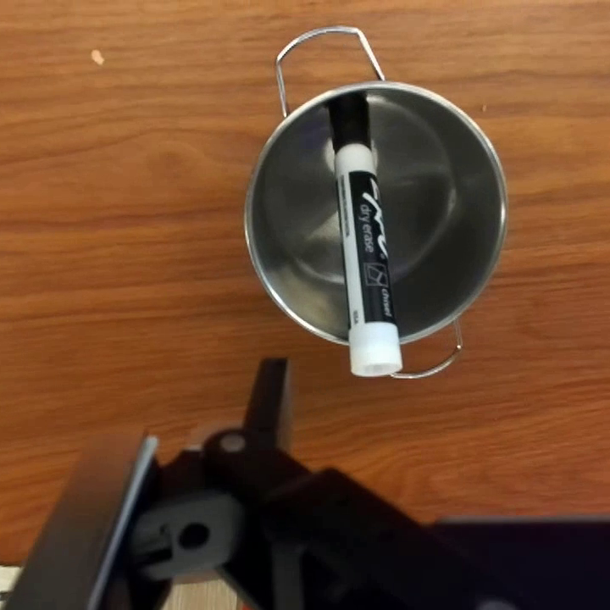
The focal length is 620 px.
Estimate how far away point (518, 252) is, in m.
0.306
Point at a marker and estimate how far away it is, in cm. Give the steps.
Location: (374, 331)
Edge pixels: (341, 236), (384, 233)
Span in the image = sqrt((384 - 341)**2 + (236 - 233)**2) = 43 px
True span ~ 1.4 cm
Depth = focal length * true span / span in the image = 620 * 1.4 / 43 = 20.2 cm
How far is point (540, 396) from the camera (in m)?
0.334
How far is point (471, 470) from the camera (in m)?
0.346
